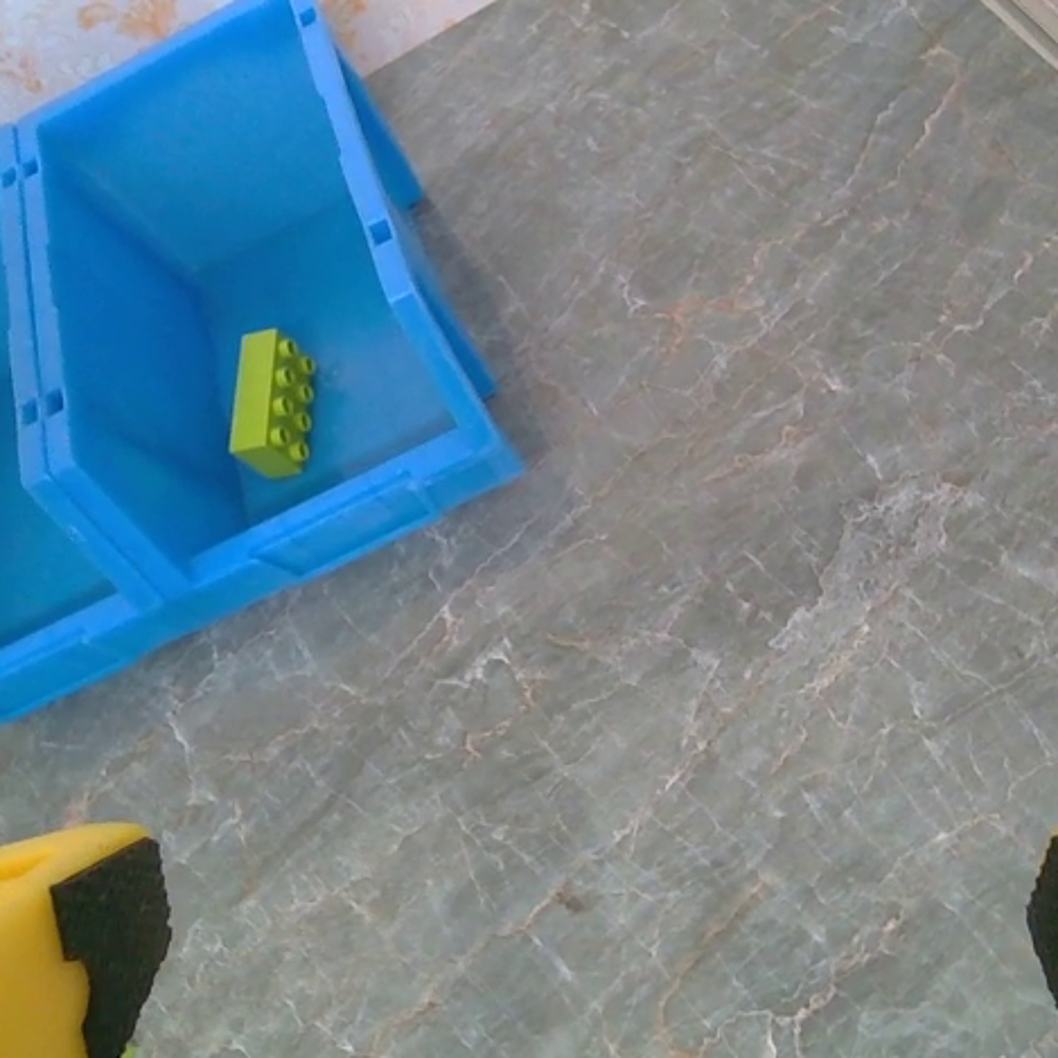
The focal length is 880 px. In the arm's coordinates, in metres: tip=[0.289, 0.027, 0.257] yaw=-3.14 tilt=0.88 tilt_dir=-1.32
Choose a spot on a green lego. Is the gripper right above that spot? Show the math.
Green lego: pixel (271, 393)
Where the gripper would land: (791, 883)
Offset right in the image ≈ -0.217 m
Offset up in the image ≈ 0.212 m
Image right, in the arm's axes = (cos(yaw), sin(yaw)) = (cos(-3.14), sin(-3.14)) = (-1.000, -0.002)
Image up, in the arm's axes = (-sin(yaw), cos(yaw)) = (0.002, -1.000)
Move = offset right × image right + offset up × image up = -0.217 × (-1.000, -0.002) + 0.212 × (0.002, -1.000) = (0.217, -0.212) m
Target = tip + move = (0.289, 0.027) + (0.217, -0.212) = (0.506, -0.185) m
Distance to move = √(0.217² + (-0.212)²) = 0.303 m
Lined up (within 0.02 m)? 0.303 ≥ 0.02, so no
